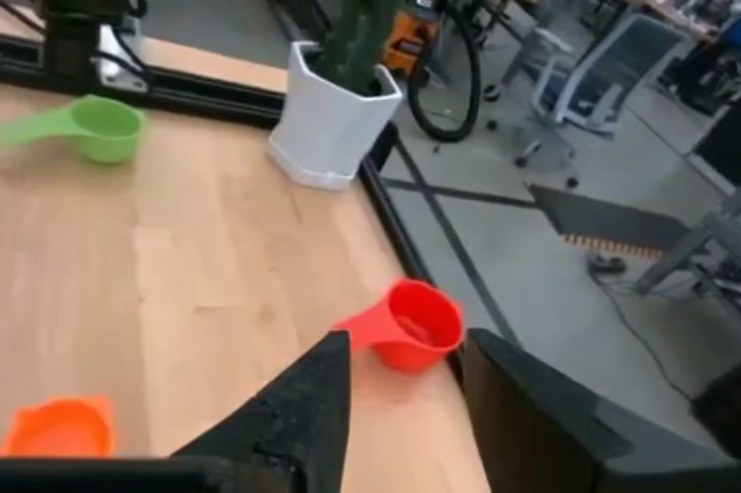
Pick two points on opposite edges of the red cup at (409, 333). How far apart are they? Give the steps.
True size ≈ 8.1 cm
Edges: (384, 298), (432, 365)
Size in pixels = √((432 - 384)² + (365 - 298)²) = 82 px
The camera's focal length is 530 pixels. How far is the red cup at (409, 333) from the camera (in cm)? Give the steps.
Depth = focal length × true size / size in pixels = 530 × 8.1 / 82 = 52.4 cm
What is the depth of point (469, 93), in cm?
370.3
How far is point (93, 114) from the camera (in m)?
0.552
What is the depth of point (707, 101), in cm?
492.8
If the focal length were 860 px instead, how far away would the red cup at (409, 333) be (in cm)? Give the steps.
Depth = focal length × true size / size in pixels = 860 × 8.1 / 82 = 85.0 cm
